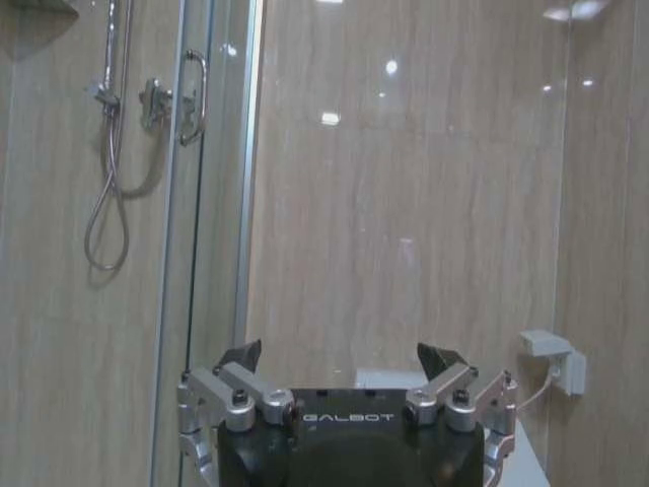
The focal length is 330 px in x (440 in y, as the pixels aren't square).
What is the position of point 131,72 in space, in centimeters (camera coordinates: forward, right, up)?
(110.9, -65.6, 44.3)

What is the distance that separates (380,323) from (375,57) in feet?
2.25

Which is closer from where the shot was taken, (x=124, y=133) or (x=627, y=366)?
(x=627, y=366)

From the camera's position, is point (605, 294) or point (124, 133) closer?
point (605, 294)

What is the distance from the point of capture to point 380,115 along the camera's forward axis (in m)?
1.14

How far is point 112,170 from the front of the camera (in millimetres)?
1087

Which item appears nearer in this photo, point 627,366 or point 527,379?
point 627,366

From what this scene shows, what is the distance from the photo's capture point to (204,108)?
0.78m

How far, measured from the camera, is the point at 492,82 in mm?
1128

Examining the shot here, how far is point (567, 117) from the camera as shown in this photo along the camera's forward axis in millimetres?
1117

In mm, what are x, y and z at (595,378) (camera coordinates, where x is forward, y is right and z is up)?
(911, 763, -279)

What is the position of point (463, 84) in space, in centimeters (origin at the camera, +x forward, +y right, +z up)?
(113.0, 48.1, 42.2)

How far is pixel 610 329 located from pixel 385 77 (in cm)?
87.2

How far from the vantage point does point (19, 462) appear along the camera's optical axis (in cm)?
101.9

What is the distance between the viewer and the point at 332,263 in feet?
3.64

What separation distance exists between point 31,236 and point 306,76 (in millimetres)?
990

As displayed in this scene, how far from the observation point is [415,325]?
1099 mm

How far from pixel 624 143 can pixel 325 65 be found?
0.90m

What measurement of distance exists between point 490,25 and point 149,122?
1.18 meters

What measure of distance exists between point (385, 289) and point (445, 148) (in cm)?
42.0

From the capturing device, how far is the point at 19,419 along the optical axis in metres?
1.03
